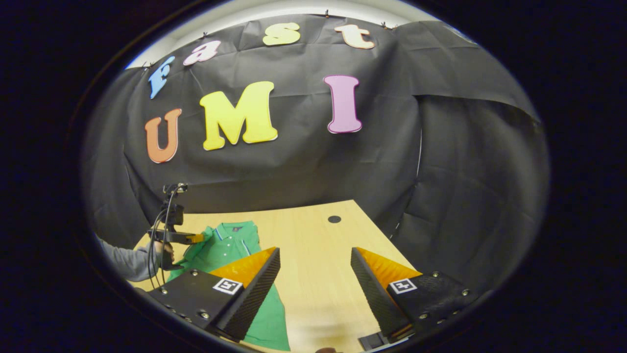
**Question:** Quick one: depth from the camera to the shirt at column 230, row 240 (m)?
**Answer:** 0.506 m

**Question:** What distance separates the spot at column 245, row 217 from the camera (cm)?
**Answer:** 68.3 cm

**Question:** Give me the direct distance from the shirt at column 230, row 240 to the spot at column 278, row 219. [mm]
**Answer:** 239 mm

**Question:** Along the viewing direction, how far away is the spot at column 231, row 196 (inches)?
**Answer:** 27.3 in

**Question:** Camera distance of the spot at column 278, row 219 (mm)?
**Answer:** 665 mm

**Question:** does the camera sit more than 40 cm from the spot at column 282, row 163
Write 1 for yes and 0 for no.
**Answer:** 1

